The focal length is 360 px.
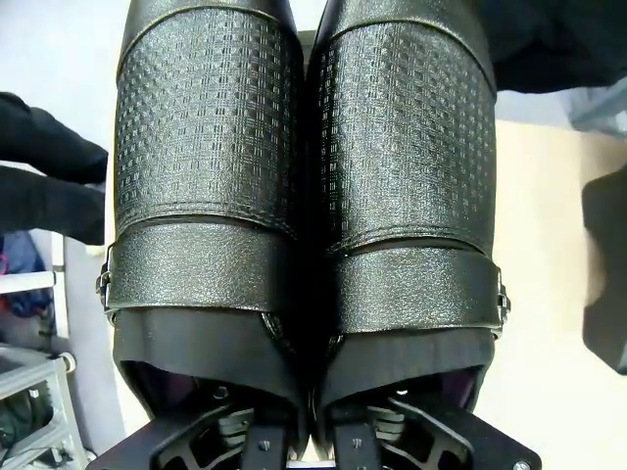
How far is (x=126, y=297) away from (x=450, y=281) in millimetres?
98

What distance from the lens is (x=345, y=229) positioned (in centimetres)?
11.1

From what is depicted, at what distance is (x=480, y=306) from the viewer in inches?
4.12

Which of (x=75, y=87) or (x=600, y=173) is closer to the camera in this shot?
(x=600, y=173)

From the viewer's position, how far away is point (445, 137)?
0.110 m

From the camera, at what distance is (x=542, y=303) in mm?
286

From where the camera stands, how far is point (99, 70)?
1.205 meters

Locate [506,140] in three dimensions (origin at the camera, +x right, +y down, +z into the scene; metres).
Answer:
(0.183, -0.094, 0.292)

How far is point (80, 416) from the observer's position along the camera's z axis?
121.6cm

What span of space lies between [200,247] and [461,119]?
0.312 feet

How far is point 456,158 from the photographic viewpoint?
0.110m

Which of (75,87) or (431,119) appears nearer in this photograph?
(431,119)

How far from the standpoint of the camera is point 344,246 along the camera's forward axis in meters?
0.111

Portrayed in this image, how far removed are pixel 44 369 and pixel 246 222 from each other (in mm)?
1455

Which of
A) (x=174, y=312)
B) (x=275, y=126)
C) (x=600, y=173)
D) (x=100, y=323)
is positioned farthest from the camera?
(x=100, y=323)

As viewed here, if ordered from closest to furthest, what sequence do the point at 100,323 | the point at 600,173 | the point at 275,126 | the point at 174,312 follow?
the point at 174,312 → the point at 275,126 → the point at 600,173 → the point at 100,323

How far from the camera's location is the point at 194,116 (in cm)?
10.2

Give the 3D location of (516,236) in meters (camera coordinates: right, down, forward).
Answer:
(0.186, -0.004, 0.289)

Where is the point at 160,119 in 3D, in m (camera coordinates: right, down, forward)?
(-0.049, -0.038, 0.102)

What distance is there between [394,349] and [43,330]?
66.45 inches

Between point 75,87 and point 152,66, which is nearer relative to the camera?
point 152,66

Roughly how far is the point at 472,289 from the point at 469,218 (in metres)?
0.023
